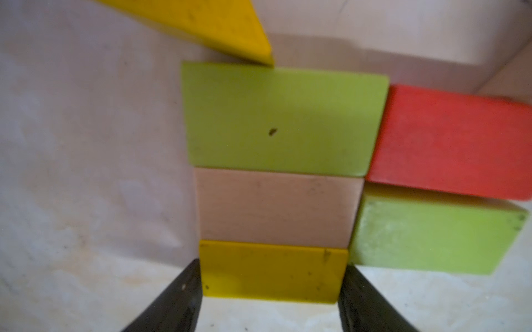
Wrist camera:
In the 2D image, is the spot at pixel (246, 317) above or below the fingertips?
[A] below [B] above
[A]
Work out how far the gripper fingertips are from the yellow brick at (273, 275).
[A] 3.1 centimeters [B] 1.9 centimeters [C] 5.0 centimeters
[B]
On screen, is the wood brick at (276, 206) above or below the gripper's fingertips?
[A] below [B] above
[B]
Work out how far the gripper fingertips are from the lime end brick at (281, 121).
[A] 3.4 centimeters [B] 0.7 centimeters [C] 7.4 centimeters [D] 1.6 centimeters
[C]
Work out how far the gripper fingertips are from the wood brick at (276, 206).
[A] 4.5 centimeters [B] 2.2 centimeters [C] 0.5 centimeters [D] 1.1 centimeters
[A]
